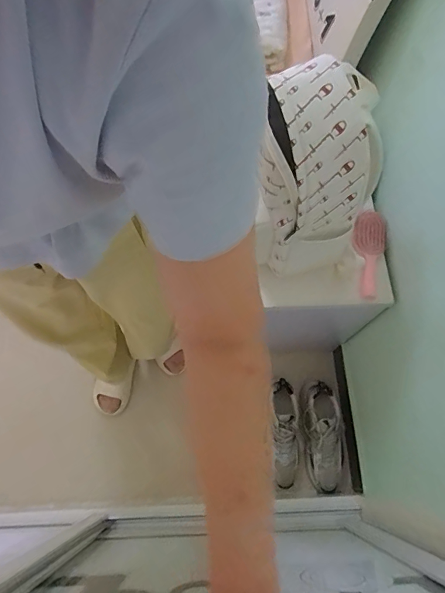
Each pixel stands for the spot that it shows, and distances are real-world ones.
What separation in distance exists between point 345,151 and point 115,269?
0.437 meters

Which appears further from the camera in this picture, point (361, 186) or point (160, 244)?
point (361, 186)

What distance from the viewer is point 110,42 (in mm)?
167

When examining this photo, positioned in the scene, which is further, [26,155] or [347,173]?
[347,173]

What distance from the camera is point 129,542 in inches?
36.60

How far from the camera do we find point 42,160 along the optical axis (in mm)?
233

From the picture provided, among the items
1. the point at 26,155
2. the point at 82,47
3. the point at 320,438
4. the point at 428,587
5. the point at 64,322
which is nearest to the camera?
the point at 82,47

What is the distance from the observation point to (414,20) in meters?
0.754

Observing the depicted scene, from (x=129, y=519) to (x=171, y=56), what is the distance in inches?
43.58

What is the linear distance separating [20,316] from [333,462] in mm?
892

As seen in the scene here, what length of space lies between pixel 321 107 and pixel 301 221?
18.1 cm

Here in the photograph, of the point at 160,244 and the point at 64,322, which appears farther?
the point at 64,322

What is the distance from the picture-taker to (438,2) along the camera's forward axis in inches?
27.31

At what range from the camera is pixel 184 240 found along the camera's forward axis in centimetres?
24.2

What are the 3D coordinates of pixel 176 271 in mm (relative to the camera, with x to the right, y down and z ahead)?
(-37, -20, 320)

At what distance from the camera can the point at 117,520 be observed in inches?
39.81

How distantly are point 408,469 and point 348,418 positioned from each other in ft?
0.796

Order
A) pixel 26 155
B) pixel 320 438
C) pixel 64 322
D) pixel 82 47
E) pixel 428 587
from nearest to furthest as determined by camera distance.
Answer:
pixel 82 47 → pixel 26 155 → pixel 428 587 → pixel 64 322 → pixel 320 438

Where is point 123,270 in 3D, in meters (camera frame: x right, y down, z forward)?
(-0.181, -0.048, 0.729)

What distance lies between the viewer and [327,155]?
2.014ft

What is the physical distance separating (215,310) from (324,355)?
1.056 metres

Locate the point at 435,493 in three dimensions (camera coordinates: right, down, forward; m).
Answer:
(0.457, 0.424, 0.854)

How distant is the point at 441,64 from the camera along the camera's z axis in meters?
0.712
